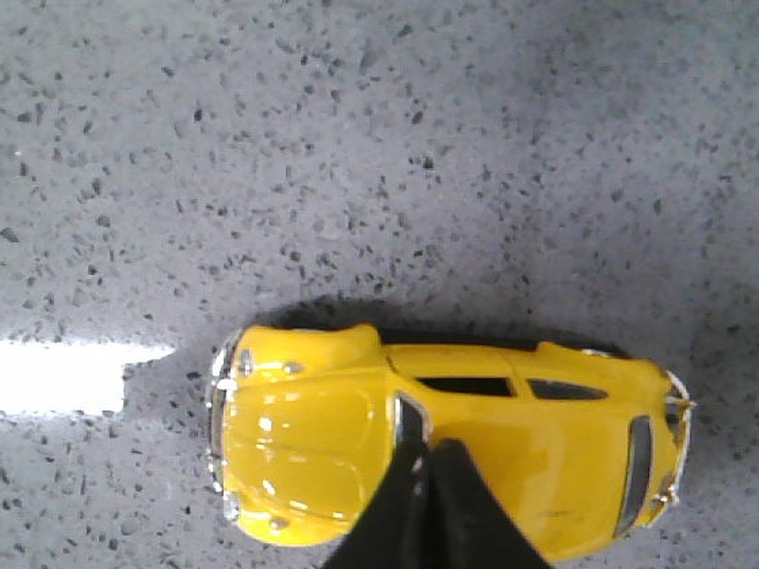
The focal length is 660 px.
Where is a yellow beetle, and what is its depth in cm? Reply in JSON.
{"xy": [575, 434], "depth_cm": 13.0}
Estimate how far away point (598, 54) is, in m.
0.162
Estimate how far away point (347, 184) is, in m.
0.156
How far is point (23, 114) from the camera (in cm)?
14.2
